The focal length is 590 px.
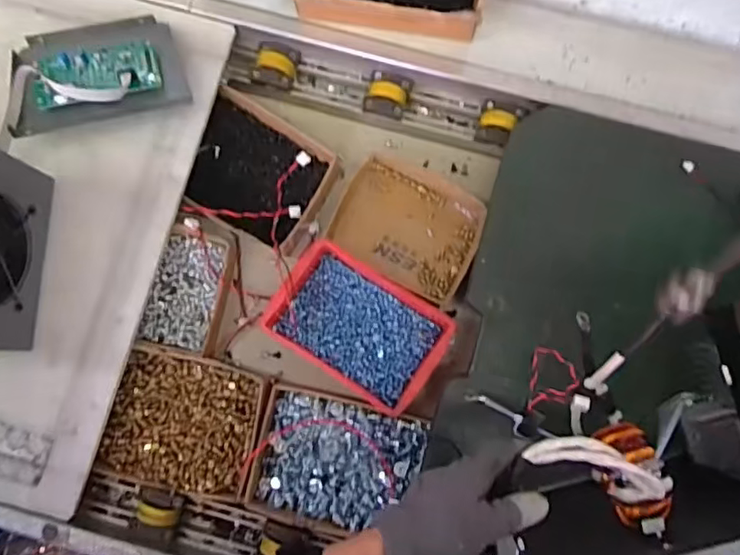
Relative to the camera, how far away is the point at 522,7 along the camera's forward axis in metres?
0.728

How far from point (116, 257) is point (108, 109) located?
6.94 inches

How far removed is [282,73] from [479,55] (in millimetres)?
248

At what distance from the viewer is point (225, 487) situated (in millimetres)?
685

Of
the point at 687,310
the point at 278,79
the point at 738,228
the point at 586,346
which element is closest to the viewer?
the point at 687,310

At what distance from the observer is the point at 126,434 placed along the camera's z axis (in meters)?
0.700

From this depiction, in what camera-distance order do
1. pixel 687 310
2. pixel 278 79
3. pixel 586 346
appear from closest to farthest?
pixel 687 310, pixel 586 346, pixel 278 79

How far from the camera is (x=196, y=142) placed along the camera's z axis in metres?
0.711

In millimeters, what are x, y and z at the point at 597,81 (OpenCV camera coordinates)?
(282, -242, 725)

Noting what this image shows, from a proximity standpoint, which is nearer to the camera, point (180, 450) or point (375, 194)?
point (180, 450)

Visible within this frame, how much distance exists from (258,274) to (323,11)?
0.335 m

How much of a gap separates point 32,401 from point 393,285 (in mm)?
439

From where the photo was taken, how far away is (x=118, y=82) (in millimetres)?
678

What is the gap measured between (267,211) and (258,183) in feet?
0.159

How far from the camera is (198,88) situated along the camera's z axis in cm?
70.9

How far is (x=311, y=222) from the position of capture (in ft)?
2.484

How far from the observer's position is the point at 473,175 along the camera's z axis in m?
0.776

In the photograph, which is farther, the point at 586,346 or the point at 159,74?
the point at 159,74

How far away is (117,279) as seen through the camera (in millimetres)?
683

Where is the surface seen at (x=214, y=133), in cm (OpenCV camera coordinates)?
(-20.5, -18.8, 77.0)

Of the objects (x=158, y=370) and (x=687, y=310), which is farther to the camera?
(x=158, y=370)

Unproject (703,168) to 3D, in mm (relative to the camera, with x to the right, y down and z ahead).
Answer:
(382, -125, 672)

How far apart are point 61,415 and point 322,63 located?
53.2cm
